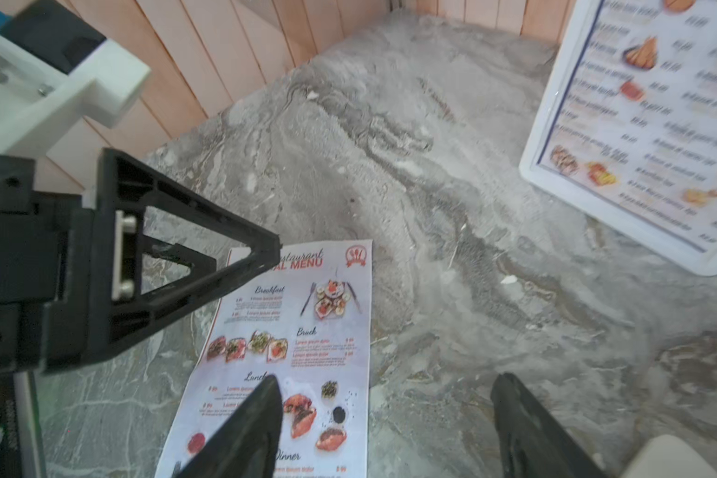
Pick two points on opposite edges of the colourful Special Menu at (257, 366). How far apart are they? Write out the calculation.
True size ≈ 14.1 cm
Edges: (196, 365), (368, 370)
Apparent size = √((368 − 196)² + (370 − 365)²) = 172 px
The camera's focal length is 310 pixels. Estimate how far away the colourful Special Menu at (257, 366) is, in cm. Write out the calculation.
Depth = focal length × true size / apparent size = 310 × 14.1 / 172 = 25.4 cm
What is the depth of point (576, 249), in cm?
27.2
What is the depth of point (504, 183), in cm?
32.9
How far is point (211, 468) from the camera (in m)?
0.066
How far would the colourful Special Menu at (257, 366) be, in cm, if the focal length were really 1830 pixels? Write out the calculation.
Depth = focal length × true size / apparent size = 1830 × 14.1 / 172 = 150.0 cm
